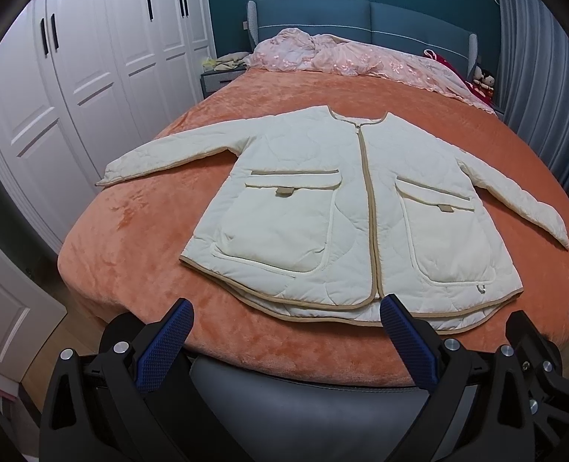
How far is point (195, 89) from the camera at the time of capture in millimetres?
1582

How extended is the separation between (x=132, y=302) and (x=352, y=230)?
324 mm

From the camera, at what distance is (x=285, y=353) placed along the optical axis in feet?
0.753

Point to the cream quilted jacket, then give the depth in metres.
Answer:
(345, 212), 0.336 metres

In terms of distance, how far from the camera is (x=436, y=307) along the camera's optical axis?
0.736 ft

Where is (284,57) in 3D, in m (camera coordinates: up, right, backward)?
(1.104, 0.000, -1.160)

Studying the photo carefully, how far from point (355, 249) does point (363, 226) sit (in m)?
0.045

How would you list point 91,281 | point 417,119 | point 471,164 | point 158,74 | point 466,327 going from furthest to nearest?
point 158,74
point 417,119
point 471,164
point 91,281
point 466,327

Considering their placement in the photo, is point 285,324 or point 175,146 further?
point 175,146

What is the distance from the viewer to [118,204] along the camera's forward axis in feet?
1.295

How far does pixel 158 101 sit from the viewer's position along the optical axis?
1207mm

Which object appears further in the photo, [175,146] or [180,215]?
[175,146]

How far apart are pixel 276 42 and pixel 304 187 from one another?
4.881 ft

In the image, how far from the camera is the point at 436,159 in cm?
42.4

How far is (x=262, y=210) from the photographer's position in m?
0.345

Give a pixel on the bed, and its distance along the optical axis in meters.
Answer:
(136,257), 0.303 meters

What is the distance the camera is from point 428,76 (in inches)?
40.19

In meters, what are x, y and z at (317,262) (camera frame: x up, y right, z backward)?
(-0.038, 0.041, -0.278)

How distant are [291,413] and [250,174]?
1.267ft
